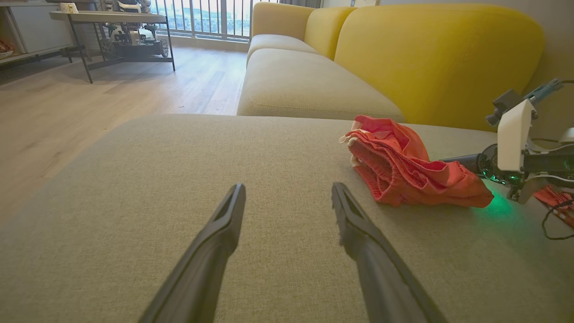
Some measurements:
Relative to the camera, is the point at (228, 23) nearer than the point at (427, 85)? Reply YES or NO.
Answer: NO
Relative to the camera, is the point at (341, 15) nearer than the point at (350, 64)? Reply YES or NO.
Answer: NO
Relative to the camera, is the point at (128, 15) nearer than the point at (145, 290)? Reply YES or NO.
Answer: NO
If I'm looking through this camera, how far away is the point at (143, 226), in m? Digits only.
Answer: 0.2
